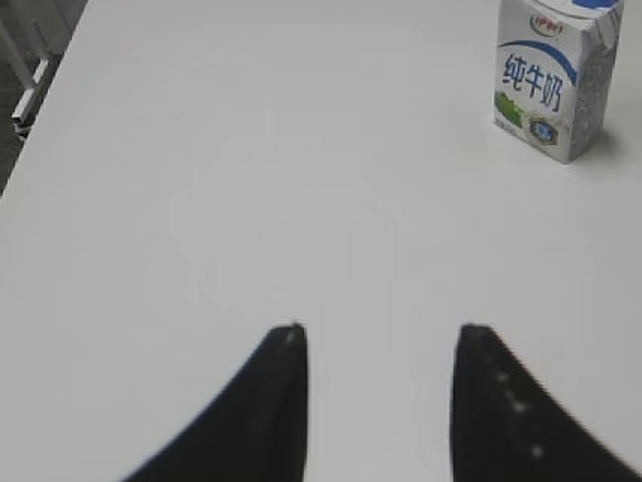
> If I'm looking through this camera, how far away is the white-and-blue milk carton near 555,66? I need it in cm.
Somewhere near 41.1 cm.
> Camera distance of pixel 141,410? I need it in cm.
39.0 cm or so.
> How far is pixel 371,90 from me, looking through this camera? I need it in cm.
I'd estimate 53.9 cm.
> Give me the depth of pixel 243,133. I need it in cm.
Its depth is about 52.1 cm.
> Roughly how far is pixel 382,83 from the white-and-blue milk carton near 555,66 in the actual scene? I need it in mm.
I get 161 mm.
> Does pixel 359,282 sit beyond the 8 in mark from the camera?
yes
